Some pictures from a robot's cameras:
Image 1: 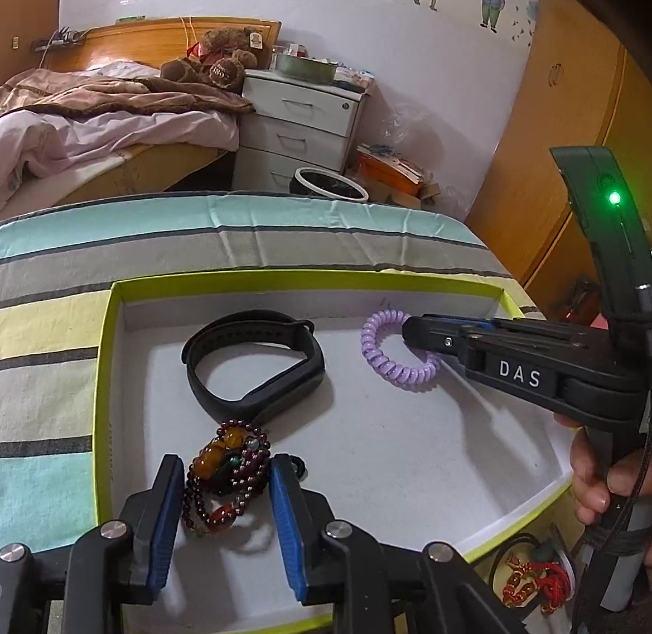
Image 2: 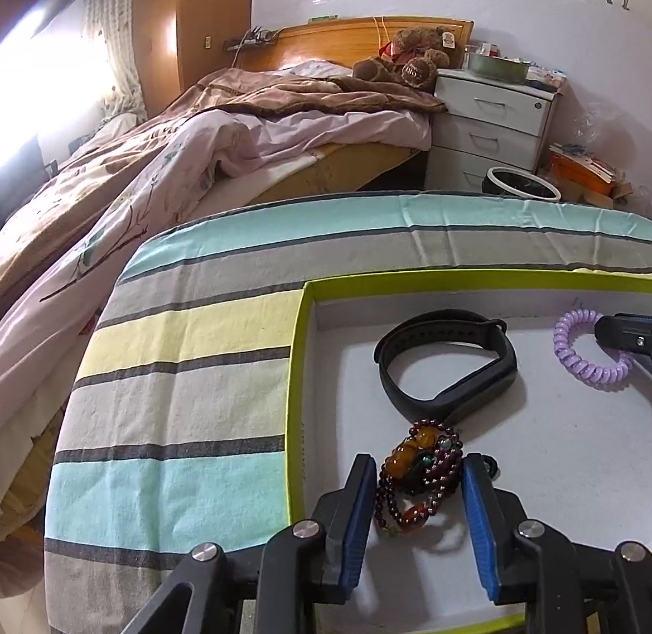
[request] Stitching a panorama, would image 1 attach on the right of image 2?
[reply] Yes.
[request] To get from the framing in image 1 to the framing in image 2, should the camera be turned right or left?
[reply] Left.
